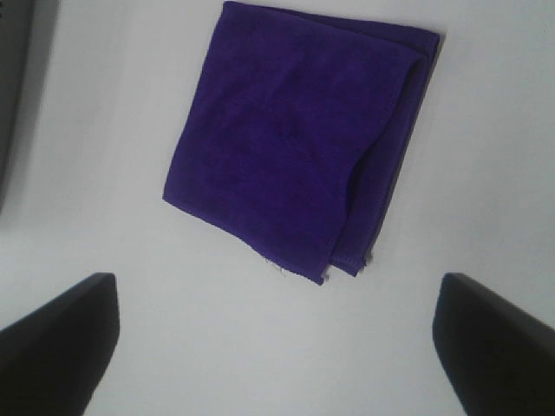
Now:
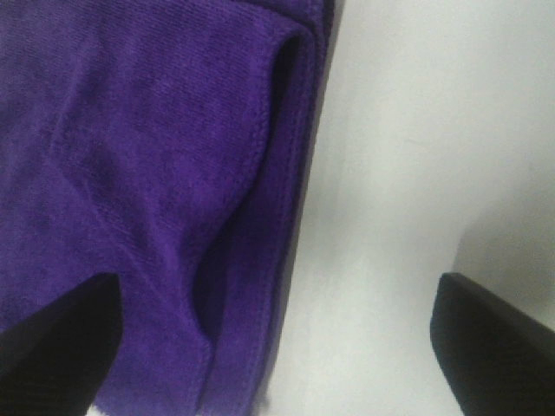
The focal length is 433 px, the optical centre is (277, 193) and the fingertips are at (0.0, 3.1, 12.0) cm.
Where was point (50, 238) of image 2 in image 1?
[248, 158]
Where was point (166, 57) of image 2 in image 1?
[343, 64]
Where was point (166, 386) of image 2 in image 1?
[315, 241]
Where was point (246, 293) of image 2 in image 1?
[370, 190]
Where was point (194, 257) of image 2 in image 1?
[347, 167]
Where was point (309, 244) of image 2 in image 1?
[409, 164]
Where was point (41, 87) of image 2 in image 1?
[257, 75]
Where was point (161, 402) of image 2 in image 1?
[311, 249]
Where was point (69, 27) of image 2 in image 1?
[284, 44]
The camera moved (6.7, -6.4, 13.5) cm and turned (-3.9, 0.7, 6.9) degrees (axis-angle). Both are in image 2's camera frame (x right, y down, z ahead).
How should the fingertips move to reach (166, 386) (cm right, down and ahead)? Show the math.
Match in image 1: (315, 241)
Lens distortion: small
Corrected for the turn = (315, 241) rotated by (3.9, -0.7, -6.9) degrees = (313, 207)
Shift in y = 207 − 386 = -179 px
Pixels from centre = 207 − 193 = 14 px
Depth = (focal length × move down − pixels from centre × move ahead) ÷ shift = (433 × (-6.4) − 14 × 13.5) ÷ (-179) = (-2771.2 − 189) ÷ (-179) = -2960.2 ÷ (-179) = 16.5 cm
Right of the camera = (x − centre x) × depth ÷ focal length = (166 − 277) × 16.5 ÷ 433 = -4.2 cm
Down from the camera = (y − centre y) × depth ÷ focal length = (386 − 193) × 16.5 ÷ 433 = 7.4 cm
Offset = (right, down, depth) − fingertips = (-4.2, 7.4, 16.5) − (0.0, 3.1, 12.0) = (-4.2, 4.3, 4.5) cm
Would closing now pinch that exact spot? no
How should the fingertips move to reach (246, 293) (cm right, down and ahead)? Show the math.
Match in image 1: (370, 190)
Lens distortion: small
Corrected for the turn = (370, 190) rotated by (3.9, -0.7, -6.9) degrees = (362, 150)
Shift in y = 150 − 293 = -143 px
Pixels from centre = 150 − 193 = -43 px
Depth = (focal length × move down − pixels from centre × move ahead) ÷ shift = (433 × (-6.4) − (-43) × 13.5) ÷ (-143) = (-2771.2 − (-580.5)) ÷ (-143) = -2190.7 ÷ (-143) = 15.3 cm
Right of the camera = (x − centre x) × depth ÷ focal length = (246 − 277) × 15.3 ÷ 433 = -1.1 cm
Down from the camera = (y − centre y) × depth ÷ focal length = (293 − 193) × 15.3 ÷ 433 = 3.5 cm
Offset = (right, down, depth) − fingertips = (-1.1, 3.5, 15.3) − (0.0, 3.1, 12.0) = (-1.1, 0.4, 3.3) cm
Would closing now pinch that exact spot? no
